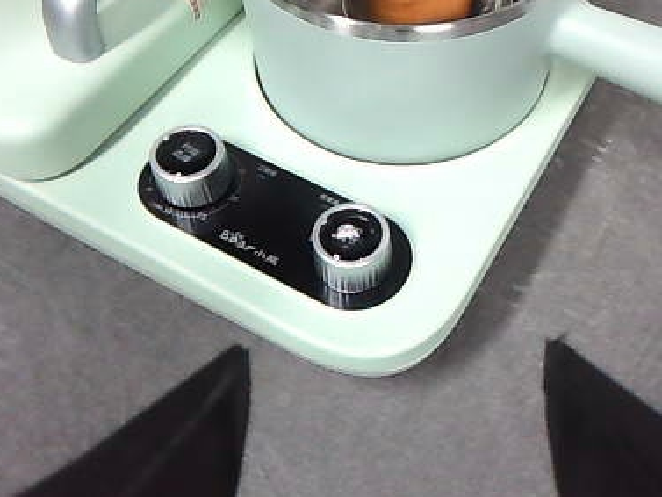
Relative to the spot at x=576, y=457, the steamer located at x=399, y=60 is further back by 0.210 meters.
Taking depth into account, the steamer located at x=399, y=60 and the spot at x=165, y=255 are 0.132 meters apart.
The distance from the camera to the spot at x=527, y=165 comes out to 0.367 meters.
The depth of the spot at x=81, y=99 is 0.364 meters.
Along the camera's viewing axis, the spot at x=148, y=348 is 0.390 meters out.
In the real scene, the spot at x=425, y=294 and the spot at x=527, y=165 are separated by 0.085 meters, point to point.
